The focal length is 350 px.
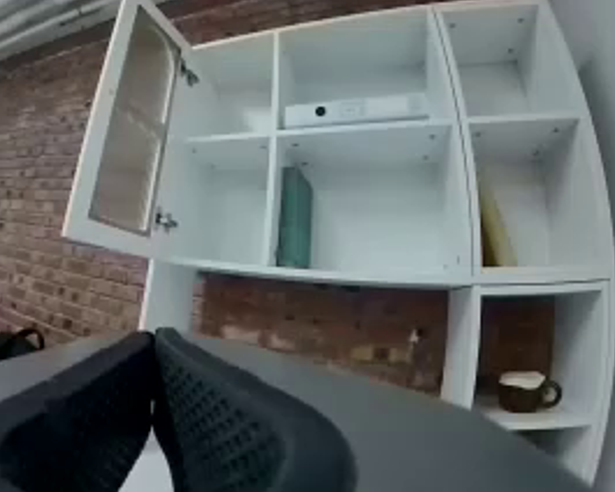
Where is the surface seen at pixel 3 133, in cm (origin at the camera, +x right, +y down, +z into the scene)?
(-179.2, -61.6, 149.2)

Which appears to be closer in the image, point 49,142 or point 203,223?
point 203,223

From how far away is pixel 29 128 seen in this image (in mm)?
1444

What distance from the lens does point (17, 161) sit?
142.1cm

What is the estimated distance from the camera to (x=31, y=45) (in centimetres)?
156.5

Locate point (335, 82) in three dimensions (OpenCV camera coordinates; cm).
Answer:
(11.5, -50.7, 109.2)

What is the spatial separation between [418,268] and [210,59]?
2.801 feet

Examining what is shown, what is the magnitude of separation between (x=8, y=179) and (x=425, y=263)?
197.0cm

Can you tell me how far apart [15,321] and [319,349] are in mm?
1326

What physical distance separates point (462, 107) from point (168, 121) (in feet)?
2.359

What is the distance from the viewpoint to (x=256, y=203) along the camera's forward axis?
1.072 m

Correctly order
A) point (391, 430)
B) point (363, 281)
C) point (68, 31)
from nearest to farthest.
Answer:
1. point (391, 430)
2. point (363, 281)
3. point (68, 31)

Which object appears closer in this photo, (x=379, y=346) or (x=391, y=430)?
(x=391, y=430)

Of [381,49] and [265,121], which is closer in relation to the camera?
[381,49]

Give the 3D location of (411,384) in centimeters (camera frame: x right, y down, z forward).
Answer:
(29.7, 37.7, 103.9)

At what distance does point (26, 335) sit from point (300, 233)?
1057mm

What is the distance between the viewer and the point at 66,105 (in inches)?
55.74

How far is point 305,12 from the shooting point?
4.099ft

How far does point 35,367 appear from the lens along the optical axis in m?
0.070

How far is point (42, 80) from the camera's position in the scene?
1.498 m

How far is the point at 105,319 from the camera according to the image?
3.935 ft

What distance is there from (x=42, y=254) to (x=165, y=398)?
1.630m

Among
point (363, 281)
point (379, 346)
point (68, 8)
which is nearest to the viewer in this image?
point (363, 281)
